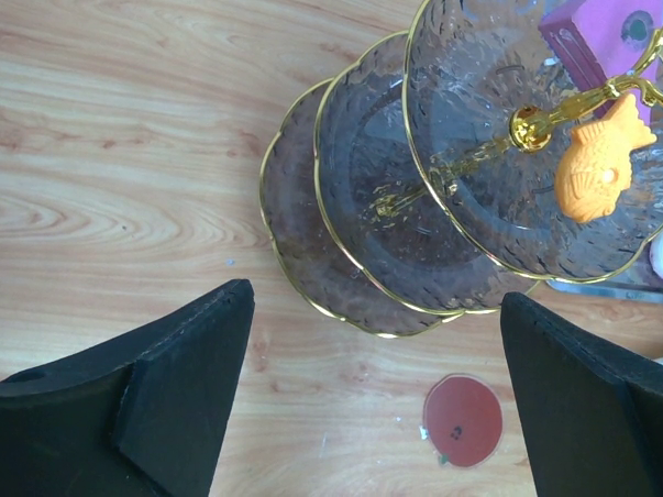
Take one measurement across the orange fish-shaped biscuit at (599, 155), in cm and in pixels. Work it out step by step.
Real size ≈ 3.3 cm
Opposite edges: (572, 140), (631, 173)
Apparent size = √((631 - 572)² + (173 - 140)²) = 68 px
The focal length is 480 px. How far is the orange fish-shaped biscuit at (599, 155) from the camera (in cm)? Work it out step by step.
Depth = focal length × real size / apparent size = 480 × 3.3 / 68 = 23.3 cm
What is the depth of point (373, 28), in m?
0.471
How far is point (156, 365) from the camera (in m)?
0.086
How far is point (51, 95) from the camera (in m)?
0.373
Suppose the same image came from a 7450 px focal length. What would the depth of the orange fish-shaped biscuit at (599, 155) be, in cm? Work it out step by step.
Depth = focal length × real size / apparent size = 7450 × 3.3 / 68 = 361.5 cm
